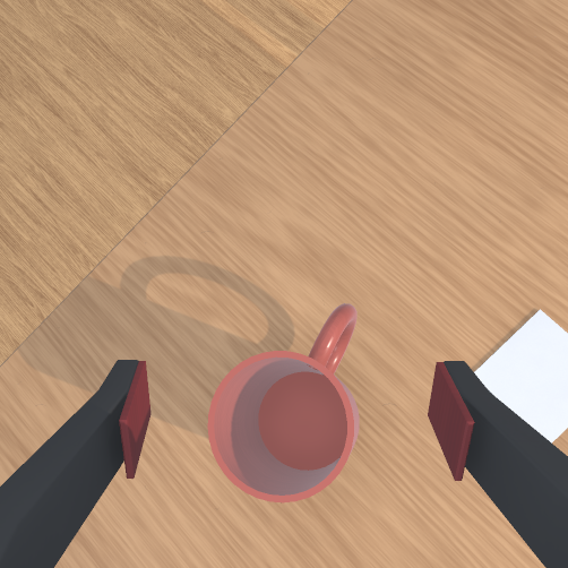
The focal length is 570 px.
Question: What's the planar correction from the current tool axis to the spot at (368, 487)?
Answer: Lining the jaws up with the spot at (368, 487) requires a translation of 5.8 cm right and 15.6 cm down.

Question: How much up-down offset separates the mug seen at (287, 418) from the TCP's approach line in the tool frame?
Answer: Viewed through the wrist-mounted camera, the mug seen at (287, 418) is displaced vertically from the gripper's boresight by 12.7 cm down.

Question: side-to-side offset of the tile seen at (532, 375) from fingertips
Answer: Seen from the wrist camera, the tile seen at (532, 375) is offset from the fingertips by 15.3 cm right.

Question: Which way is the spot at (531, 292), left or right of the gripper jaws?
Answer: With respect to the fingers, the spot at (531, 292) is located on the right.

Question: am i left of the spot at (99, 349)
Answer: no

